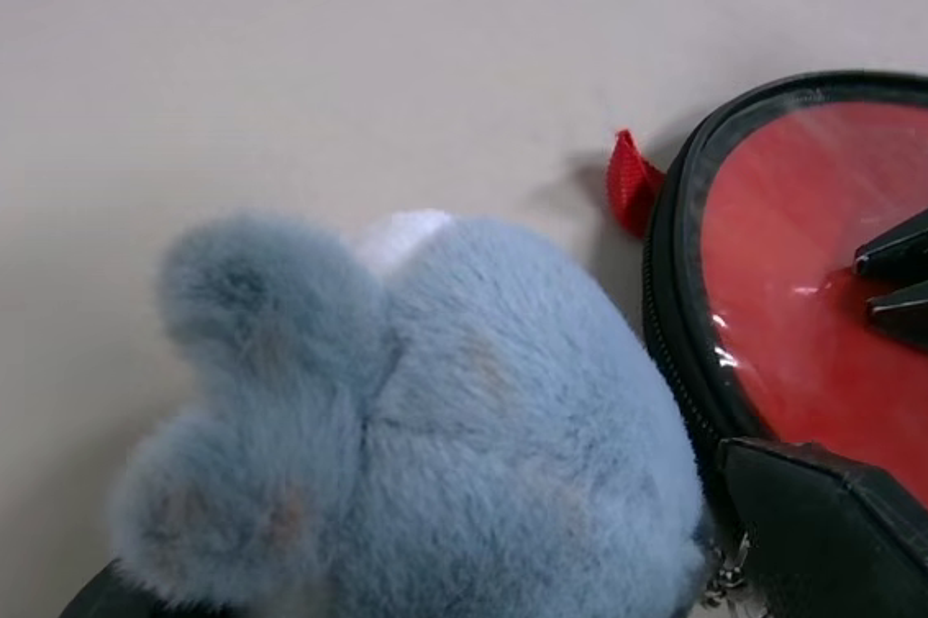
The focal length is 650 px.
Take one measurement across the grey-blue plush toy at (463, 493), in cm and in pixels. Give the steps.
True size ~ 6.6 cm
Opposite edges: (141, 441), (701, 532)
Size in the image = sqrt((701 - 141)**2 + (532 - 441)**2) = 567 px
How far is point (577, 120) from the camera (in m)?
0.170
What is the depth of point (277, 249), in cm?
6.2
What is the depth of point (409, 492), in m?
0.064
